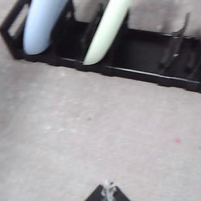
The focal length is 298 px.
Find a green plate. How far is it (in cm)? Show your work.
Location: (111, 18)
Edges: (103, 15), (122, 24)
Apparent size = √((122 - 103)² + (24 - 15)²) = 21 px
Real size ≈ 3.2 cm
Distance = focal length × real size / apparent size = 298 × 3.2 / 21 = 45.4 cm
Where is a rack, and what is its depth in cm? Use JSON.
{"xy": [158, 55], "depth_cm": 57.8}
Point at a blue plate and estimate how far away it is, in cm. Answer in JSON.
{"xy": [46, 12], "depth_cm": 48.5}
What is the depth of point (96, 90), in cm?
56.5
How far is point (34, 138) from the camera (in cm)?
52.8
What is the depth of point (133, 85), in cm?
56.1
